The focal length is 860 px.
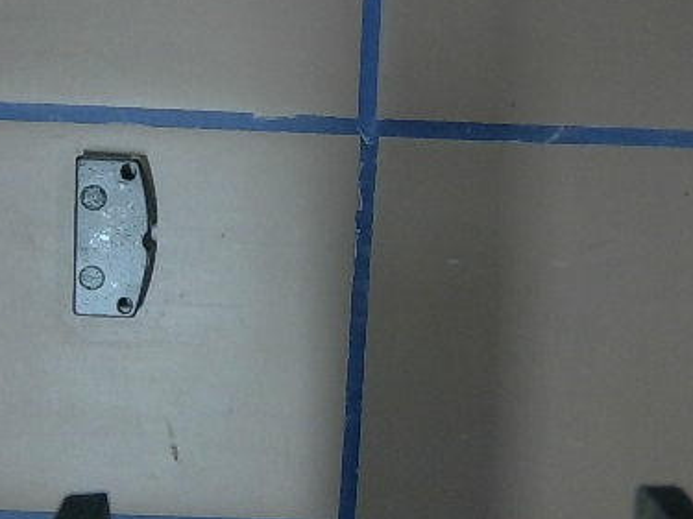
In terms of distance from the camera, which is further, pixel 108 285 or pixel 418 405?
pixel 418 405

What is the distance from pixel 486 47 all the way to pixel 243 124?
0.14m

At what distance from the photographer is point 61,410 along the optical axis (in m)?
0.50

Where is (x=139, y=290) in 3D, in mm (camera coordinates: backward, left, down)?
(-475, 115, 18)

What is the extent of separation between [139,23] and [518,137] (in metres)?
0.22

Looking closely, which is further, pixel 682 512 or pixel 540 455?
pixel 540 455

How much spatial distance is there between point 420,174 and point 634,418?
19.3 cm

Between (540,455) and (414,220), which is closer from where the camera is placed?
(414,220)

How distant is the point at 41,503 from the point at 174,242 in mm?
177

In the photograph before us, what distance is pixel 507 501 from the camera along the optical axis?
526 millimetres

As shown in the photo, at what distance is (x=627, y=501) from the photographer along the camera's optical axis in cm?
53.0

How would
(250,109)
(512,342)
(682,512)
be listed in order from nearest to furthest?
(682,512)
(250,109)
(512,342)

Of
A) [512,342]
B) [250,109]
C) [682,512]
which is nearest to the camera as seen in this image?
[682,512]

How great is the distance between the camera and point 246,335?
1.618ft

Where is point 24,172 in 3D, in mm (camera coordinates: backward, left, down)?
(-464, 178, -48)

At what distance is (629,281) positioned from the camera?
0.50 m

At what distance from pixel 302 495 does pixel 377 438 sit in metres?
0.06

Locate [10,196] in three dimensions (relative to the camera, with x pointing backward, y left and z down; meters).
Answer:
(-0.467, 0.187, -0.035)

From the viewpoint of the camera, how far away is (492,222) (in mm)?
487

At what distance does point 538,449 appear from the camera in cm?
52.0

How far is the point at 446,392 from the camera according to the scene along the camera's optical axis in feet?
1.67

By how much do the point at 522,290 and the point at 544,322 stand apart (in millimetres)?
23

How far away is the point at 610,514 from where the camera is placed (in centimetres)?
53.2
